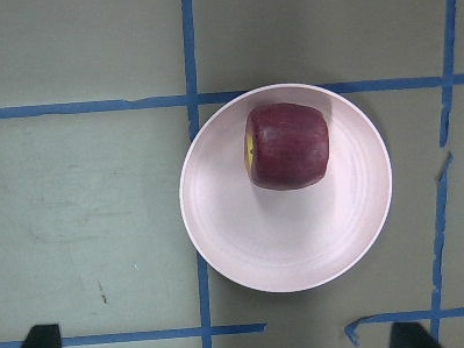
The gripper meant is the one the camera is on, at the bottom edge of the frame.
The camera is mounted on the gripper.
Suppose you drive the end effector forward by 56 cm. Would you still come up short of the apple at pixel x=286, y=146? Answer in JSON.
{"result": false}
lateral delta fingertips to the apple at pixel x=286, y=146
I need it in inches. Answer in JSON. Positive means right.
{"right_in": 2.5}
